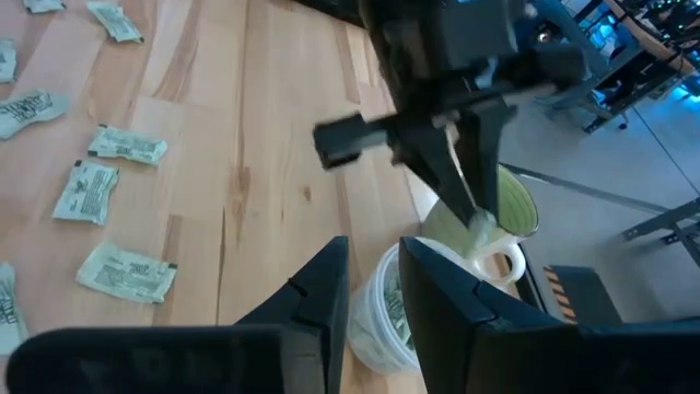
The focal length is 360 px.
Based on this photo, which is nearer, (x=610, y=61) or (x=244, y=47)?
(x=244, y=47)

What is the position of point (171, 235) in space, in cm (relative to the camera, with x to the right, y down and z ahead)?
(-14.4, 3.3, 28.9)

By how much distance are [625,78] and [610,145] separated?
0.64 meters

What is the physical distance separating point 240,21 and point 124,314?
39.3 centimetres

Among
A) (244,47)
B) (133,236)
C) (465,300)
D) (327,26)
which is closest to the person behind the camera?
(465,300)

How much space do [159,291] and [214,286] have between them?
0.04 meters

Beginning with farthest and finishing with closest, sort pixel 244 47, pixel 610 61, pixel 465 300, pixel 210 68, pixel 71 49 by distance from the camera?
1. pixel 610 61
2. pixel 244 47
3. pixel 210 68
4. pixel 71 49
5. pixel 465 300

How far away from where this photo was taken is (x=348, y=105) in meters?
0.49

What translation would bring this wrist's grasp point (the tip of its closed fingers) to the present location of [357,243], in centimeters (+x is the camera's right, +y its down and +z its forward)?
(-0.1, 3.2, 26.2)

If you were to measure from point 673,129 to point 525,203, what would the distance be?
5287 mm

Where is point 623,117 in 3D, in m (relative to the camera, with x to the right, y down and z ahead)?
(3.176, -0.888, 4.063)

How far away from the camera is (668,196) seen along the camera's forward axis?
11.046 feet

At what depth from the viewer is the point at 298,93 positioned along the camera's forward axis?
0.45 m

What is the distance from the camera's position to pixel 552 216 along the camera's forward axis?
2271 millimetres

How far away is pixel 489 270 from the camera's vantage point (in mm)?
440

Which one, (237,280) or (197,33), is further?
(197,33)

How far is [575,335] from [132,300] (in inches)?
11.18

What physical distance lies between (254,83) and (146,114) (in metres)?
0.13

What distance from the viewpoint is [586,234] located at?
2.34 m

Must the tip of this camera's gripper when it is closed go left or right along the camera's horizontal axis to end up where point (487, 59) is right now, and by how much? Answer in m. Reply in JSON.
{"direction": "right", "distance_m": 0.062}

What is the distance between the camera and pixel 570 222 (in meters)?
2.32

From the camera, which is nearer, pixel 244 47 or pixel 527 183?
pixel 244 47

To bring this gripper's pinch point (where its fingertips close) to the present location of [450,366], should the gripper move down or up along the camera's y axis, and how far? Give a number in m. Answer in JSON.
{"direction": "down", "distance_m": 0.018}

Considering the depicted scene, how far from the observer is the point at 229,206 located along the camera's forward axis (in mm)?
328

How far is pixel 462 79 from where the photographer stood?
0.730ft

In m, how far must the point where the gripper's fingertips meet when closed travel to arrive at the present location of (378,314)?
0.15

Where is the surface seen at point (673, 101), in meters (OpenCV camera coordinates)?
(4.452, -1.280, 4.837)
